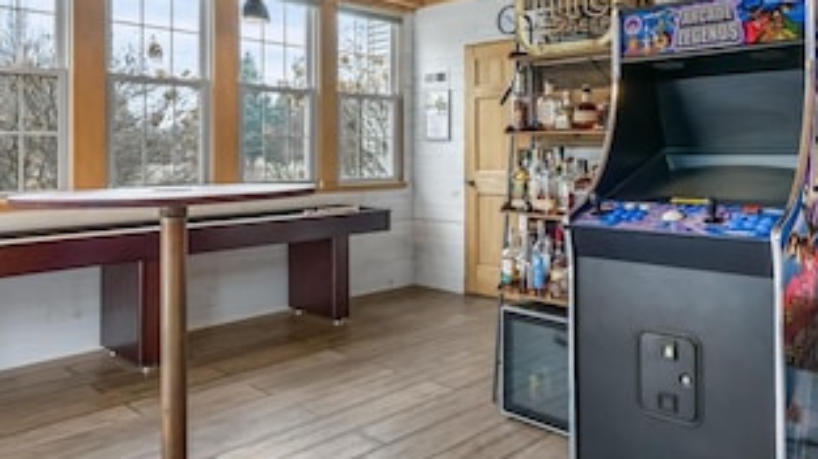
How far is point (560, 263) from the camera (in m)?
3.105
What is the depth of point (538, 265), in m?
3.137
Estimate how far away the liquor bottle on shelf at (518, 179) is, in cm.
335.2
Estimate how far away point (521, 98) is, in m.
3.297
